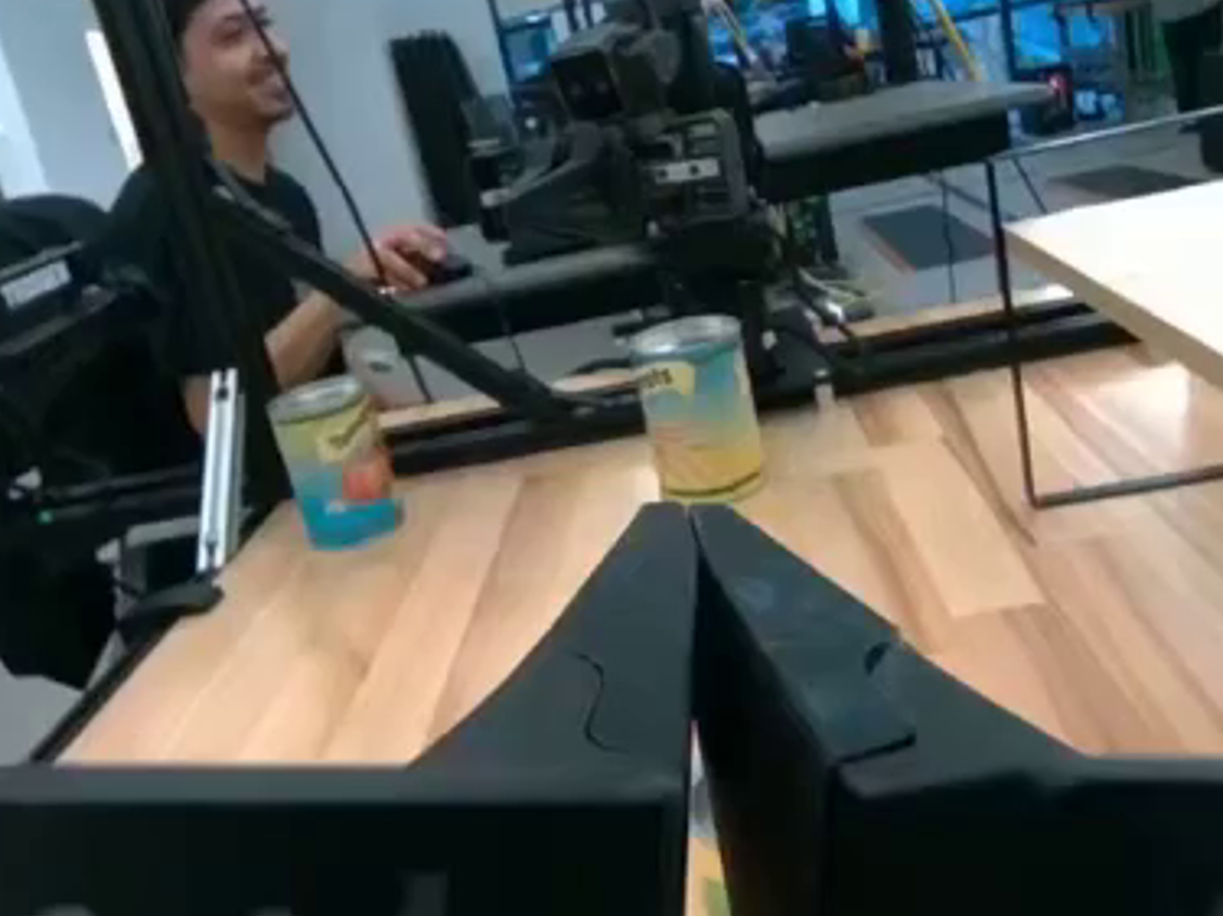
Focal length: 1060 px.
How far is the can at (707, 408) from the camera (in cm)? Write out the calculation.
Actual span ≈ 6.0 cm
Edges: (648, 421), (751, 400)
Span in the image = √((751 - 648)² + (421 - 400)²) = 105 px
Depth = focal length · actual span / span in the image = 1060 · 6.0 / 105 = 60.6 cm
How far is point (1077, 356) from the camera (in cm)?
72.2
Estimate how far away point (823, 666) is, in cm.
7.1
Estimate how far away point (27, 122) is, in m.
4.645
